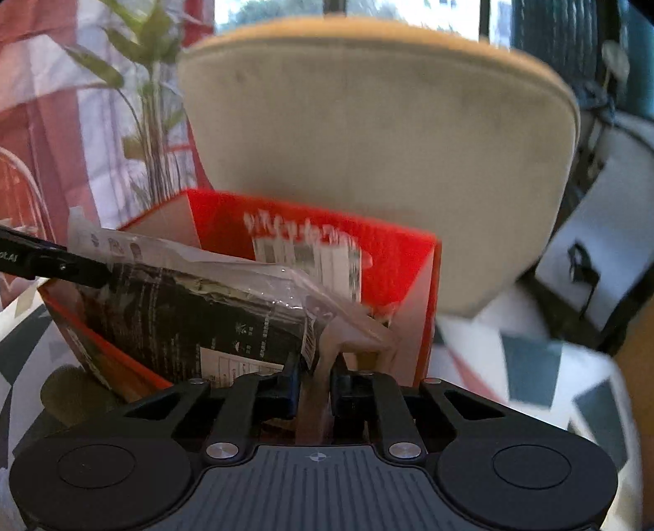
The spot at pixel 452,106 — depth? Measure in m.
The depth is 0.198 m.
Compare the spot at pixel 237,70 with the red box at 391,262: which one is closer to the camera?
The spot at pixel 237,70, I think.
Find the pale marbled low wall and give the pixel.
I don't see the pale marbled low wall anywhere in the frame.
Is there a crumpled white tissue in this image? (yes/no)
no
Locate the packet and estimate the distance from the camera (m).
183,312, 0.170 m
